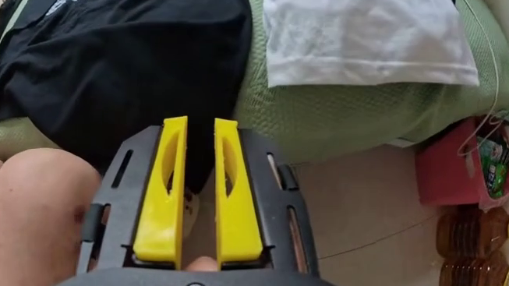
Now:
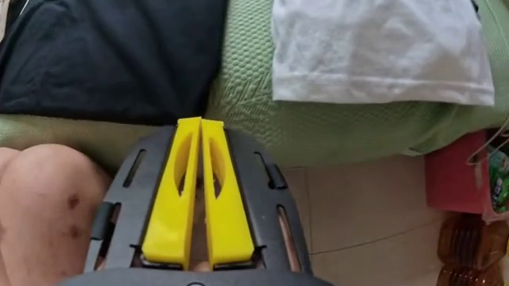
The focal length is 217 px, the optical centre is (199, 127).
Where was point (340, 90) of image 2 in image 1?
[333, 71]
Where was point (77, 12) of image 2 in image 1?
[70, 17]
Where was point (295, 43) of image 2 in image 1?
[287, 31]
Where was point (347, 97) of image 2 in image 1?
[341, 79]
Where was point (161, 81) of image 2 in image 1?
[156, 75]
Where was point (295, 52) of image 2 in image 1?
[287, 39]
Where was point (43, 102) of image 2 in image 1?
[33, 103]
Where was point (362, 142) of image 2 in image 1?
[357, 129]
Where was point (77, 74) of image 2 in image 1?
[69, 73]
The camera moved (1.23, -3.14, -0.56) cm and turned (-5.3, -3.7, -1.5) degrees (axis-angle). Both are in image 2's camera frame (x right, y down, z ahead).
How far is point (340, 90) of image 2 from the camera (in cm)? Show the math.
In image 1: (333, 71)
Lens distortion: too large to triangulate
Depth by eye ≈ 17.4 cm
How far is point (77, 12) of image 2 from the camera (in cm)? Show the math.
In image 1: (70, 17)
Lens distortion: too large to triangulate
Depth by eye ≈ 37.6 cm
